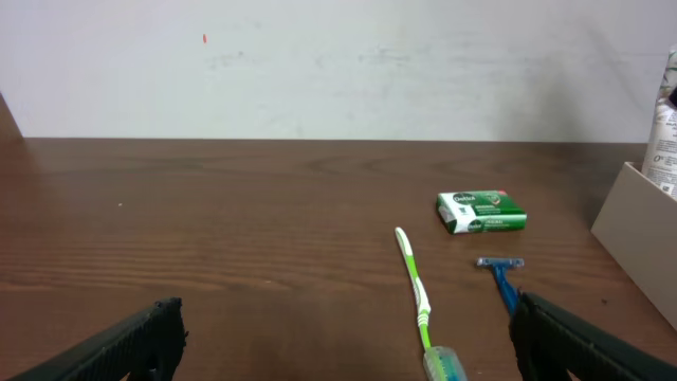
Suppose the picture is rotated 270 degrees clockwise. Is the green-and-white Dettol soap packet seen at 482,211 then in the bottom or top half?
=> top
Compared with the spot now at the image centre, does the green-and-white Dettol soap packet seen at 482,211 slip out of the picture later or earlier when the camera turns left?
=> earlier
